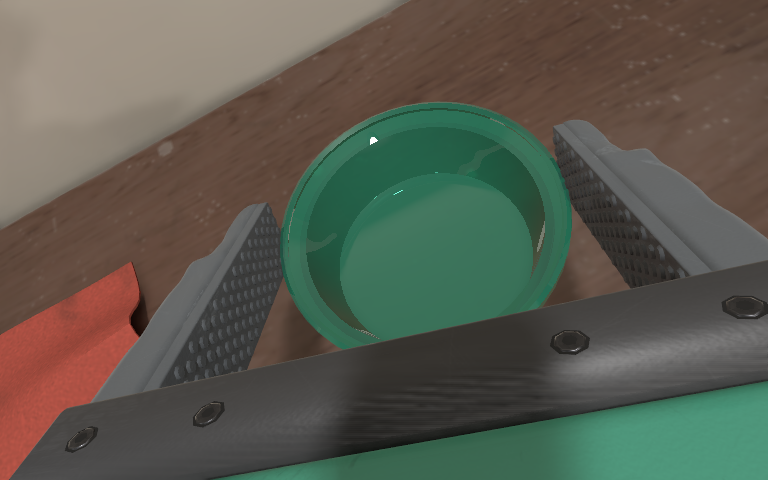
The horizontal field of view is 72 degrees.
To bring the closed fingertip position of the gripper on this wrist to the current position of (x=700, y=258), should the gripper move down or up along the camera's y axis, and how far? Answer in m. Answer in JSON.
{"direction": "down", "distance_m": 0.019}

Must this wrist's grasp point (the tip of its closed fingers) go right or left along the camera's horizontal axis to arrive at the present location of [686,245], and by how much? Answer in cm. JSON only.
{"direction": "right", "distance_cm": 4.5}

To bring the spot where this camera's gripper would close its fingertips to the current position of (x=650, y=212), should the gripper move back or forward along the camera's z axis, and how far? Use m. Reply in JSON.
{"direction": "back", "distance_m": 0.076}

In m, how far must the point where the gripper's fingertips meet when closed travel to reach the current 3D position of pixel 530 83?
0.15

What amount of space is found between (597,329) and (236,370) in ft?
0.32

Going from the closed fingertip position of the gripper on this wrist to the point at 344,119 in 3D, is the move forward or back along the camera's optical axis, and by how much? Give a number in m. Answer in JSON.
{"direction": "forward", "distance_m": 0.134}

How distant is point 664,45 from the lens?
283 mm

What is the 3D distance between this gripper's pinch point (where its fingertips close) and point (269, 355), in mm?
126

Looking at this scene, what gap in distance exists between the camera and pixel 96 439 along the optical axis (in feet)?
0.25

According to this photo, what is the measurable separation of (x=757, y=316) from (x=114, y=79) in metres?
0.35

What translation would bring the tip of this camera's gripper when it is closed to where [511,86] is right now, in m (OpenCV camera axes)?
(0.062, -0.071, 0.113)

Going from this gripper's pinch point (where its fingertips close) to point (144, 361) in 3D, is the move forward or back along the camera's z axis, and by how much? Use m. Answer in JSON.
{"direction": "back", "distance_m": 0.072}

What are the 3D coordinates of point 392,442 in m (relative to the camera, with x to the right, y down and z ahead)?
(0.001, 0.024, 0.061)

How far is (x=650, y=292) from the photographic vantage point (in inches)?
2.77

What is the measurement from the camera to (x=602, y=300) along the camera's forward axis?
0.07 meters

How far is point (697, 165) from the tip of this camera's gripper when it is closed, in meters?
0.15

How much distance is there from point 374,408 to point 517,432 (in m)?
0.02

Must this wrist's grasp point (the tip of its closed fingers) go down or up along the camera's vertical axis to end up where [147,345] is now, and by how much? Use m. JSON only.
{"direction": "down", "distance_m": 0.039}

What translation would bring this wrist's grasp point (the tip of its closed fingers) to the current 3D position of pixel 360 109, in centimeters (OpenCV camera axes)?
(-2.4, -6.4, 13.4)

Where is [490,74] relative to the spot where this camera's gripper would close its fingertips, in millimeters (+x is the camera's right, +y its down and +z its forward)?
(52, -81, 120)
